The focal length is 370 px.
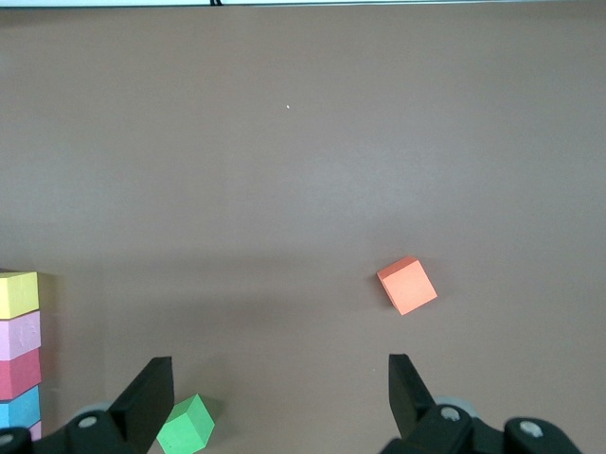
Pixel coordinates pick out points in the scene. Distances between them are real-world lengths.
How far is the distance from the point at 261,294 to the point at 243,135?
0.26m

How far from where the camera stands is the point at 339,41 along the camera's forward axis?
1.893ft

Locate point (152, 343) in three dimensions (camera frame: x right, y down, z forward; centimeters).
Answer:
(-25.4, 19.2, 60.7)

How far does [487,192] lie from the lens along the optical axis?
0.58 metres

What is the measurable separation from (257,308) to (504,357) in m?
0.41

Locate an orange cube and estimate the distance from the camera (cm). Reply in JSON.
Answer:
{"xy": [408, 286], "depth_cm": 53.8}

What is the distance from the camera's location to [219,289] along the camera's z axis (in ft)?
1.97

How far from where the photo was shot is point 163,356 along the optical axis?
0.61m

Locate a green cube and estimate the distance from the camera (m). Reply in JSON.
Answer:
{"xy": [187, 425], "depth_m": 0.550}

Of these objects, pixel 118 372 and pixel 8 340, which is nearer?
pixel 8 340

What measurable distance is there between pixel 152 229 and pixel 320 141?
308 mm

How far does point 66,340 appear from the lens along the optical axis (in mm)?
609

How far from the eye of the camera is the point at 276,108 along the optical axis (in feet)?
1.92

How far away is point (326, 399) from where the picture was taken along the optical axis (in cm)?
60.8

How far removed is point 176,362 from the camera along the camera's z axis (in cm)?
60.8

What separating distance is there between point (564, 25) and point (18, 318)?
966 millimetres

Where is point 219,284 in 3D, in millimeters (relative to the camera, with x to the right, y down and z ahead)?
(-141, 91, 600)
